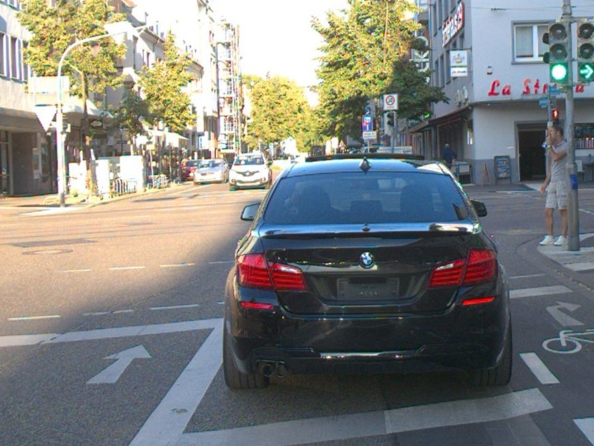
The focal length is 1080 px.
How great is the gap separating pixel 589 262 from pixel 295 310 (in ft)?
26.9

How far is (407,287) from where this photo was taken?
6.22m

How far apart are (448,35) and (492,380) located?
4838cm

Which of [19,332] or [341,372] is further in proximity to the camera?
[19,332]

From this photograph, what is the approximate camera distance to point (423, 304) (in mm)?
6157

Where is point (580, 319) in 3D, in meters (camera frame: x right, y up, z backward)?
(2.46, -0.80, -9.26)

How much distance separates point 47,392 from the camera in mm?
7330

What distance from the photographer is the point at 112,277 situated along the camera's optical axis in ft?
46.0

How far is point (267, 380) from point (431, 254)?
1.36m

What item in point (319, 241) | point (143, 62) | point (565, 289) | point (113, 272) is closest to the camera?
point (319, 241)

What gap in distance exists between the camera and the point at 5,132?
47.5 m

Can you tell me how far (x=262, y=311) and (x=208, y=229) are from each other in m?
16.0

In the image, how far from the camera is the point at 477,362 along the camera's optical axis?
6071 millimetres

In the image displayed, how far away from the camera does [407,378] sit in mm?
7150

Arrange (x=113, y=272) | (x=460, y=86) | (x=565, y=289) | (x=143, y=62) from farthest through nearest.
(x=143, y=62), (x=460, y=86), (x=113, y=272), (x=565, y=289)

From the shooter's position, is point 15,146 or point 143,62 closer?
point 15,146

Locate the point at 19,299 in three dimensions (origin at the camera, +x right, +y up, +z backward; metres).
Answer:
(-2.94, -0.77, -11.82)

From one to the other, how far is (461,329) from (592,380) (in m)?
1.48

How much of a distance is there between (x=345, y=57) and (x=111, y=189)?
11.4 meters

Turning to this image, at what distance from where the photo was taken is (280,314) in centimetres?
624

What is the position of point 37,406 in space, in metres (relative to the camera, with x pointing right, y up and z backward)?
(-1.62, -1.09, -6.99)

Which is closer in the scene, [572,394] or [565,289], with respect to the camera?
[572,394]

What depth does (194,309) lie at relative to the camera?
36.0 ft
